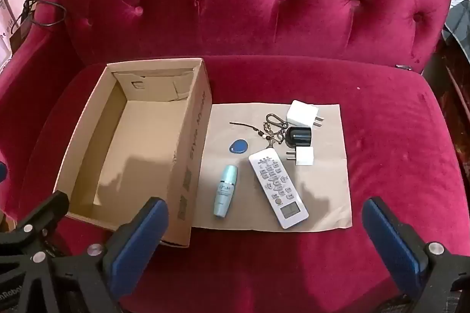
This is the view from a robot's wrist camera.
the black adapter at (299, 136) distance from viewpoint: 399 mm
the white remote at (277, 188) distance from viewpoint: 366 mm
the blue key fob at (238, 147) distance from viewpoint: 421 mm
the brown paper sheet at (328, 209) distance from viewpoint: 364 mm
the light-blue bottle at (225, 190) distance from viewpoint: 360 mm
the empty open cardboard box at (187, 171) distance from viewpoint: 330 mm
